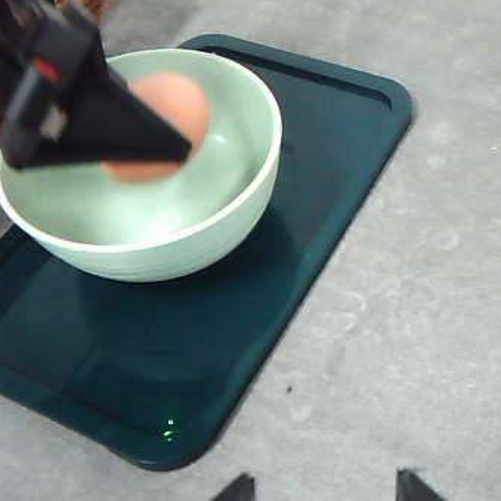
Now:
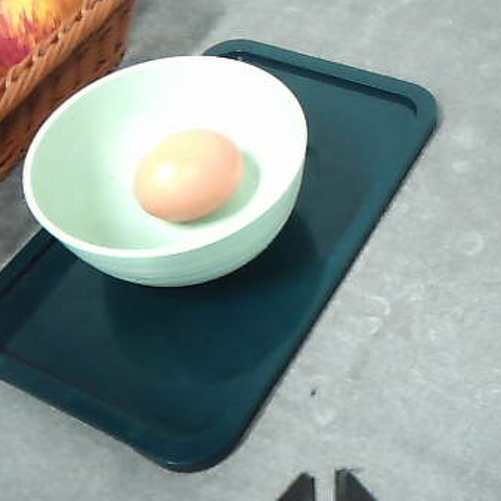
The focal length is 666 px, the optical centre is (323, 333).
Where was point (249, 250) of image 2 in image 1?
[223, 245]
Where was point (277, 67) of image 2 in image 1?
[252, 62]
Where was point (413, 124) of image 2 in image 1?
[388, 120]
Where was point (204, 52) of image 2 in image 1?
[178, 46]
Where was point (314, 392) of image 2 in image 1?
[290, 389]
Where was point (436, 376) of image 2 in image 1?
[412, 371]
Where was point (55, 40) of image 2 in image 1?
hidden
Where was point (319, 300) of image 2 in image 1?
[295, 296]
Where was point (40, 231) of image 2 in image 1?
[12, 228]
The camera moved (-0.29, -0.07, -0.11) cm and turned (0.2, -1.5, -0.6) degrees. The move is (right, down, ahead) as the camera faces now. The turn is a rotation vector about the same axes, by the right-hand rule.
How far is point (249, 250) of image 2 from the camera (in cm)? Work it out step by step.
In image 1: (223, 245)
Lens distortion: small
Without the rotation = (223, 245) rotated by (-0.2, 1.5, 0.6) degrees = (242, 247)
Parallax in x = 242 − 249 = -7 px, too small to triangulate
Depth by eye ≈ 30.7 cm
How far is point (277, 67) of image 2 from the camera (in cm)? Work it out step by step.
In image 1: (252, 62)
Lens distortion: small
Without the rotation = (252, 62) rotated by (-0.2, 1.5, 0.6) degrees = (272, 65)
Parallax in x = 272 − 277 = -5 px, too small to triangulate
Depth by eye ≈ 43.3 cm
